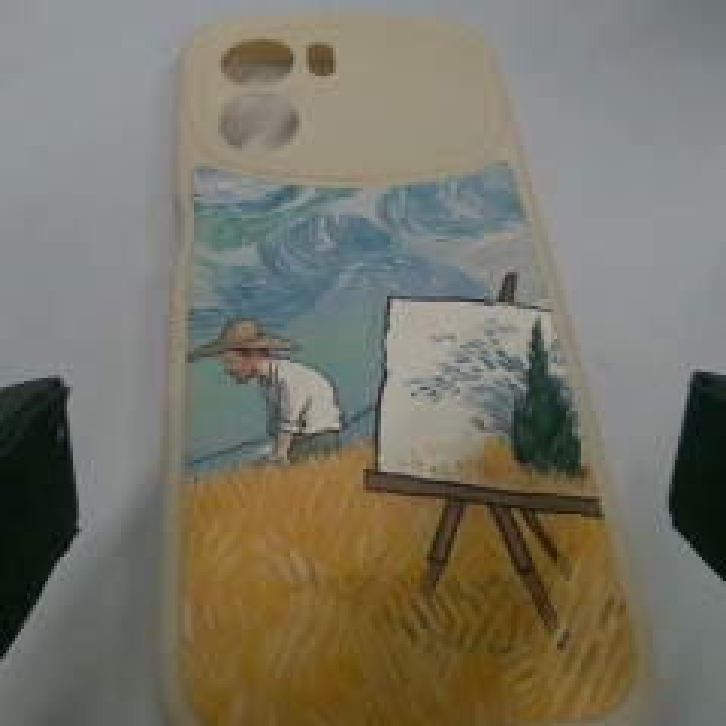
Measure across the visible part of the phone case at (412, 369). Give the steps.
Actual size: about 7.9 cm
Edge pixels: (170, 369), (579, 369)
Apparent size = 579 - 170 = 409 px
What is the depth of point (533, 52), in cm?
19.2
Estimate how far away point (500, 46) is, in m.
0.192
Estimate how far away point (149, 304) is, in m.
0.146
